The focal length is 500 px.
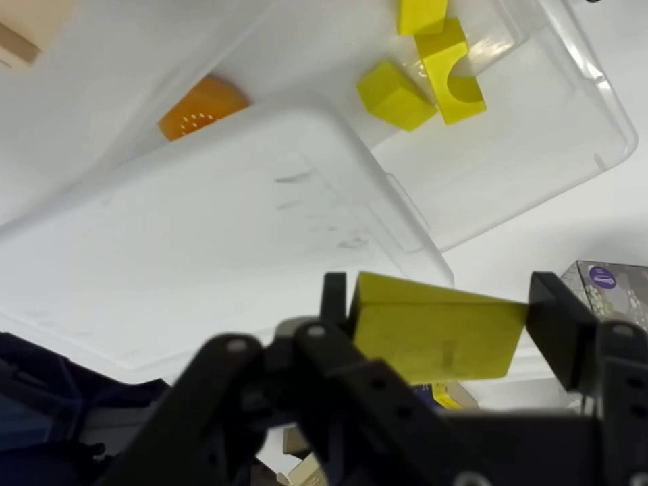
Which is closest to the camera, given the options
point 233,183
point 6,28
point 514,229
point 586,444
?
point 586,444

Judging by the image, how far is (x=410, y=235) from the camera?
11.69 inches

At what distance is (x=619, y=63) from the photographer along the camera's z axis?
358 millimetres

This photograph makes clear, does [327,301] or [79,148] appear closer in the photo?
[327,301]

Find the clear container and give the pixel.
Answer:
[517, 171]

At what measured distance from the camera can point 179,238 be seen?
12.03 inches

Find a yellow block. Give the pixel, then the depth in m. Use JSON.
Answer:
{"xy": [436, 341], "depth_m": 0.160}

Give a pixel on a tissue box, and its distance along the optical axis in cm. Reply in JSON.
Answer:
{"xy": [632, 301], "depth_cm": 52.4}

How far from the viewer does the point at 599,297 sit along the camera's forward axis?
52.3 centimetres

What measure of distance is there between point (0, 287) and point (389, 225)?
256 millimetres

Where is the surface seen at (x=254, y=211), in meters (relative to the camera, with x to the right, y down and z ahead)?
(-0.040, -0.018, 0.287)

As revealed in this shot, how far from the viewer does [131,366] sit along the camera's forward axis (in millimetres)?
441

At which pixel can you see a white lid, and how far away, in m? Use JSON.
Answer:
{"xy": [180, 249], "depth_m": 0.314}

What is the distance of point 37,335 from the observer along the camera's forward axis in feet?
1.26

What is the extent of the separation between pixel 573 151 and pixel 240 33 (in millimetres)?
293

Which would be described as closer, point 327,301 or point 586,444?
point 586,444

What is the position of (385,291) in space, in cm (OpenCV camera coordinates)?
(1.9, 1.5, 15.6)

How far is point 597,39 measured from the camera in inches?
13.55

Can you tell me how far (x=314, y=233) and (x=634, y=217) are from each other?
1.238 ft

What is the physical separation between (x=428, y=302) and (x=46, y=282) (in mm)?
280

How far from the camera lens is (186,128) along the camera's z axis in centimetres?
36.6
